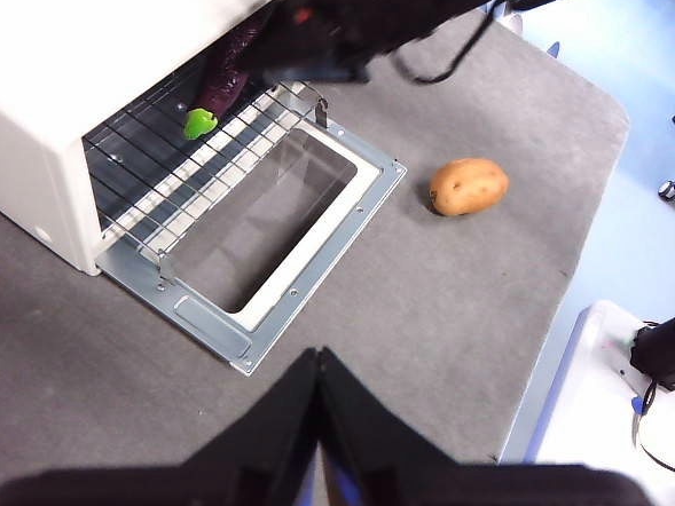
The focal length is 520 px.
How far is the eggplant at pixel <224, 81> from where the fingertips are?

40.6 centimetres in a straight line.

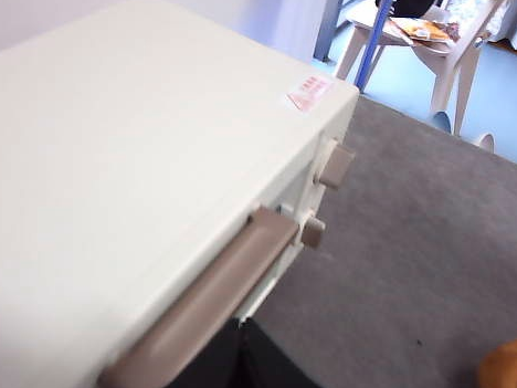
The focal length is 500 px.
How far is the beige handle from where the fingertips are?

11.2 centimetres in a straight line.

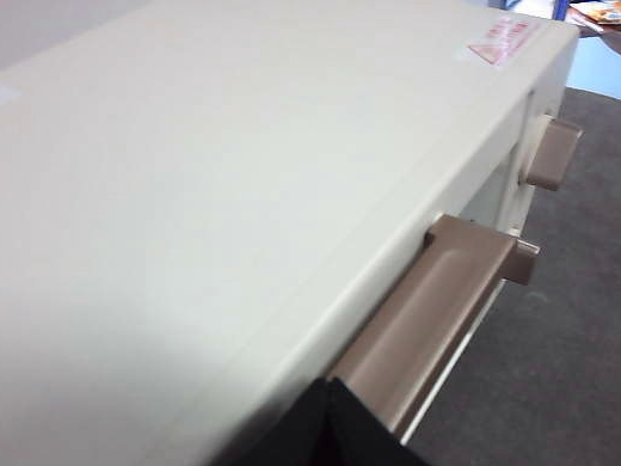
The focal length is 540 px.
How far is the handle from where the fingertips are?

4.7 centimetres in a straight line.

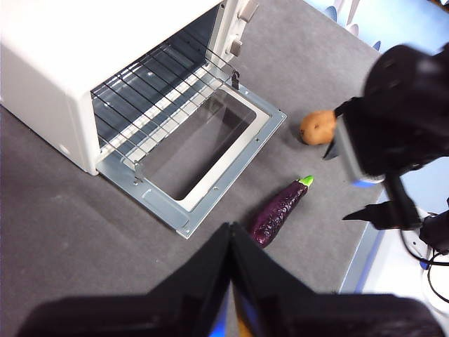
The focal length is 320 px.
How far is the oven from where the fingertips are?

27.7 centimetres in a straight line.

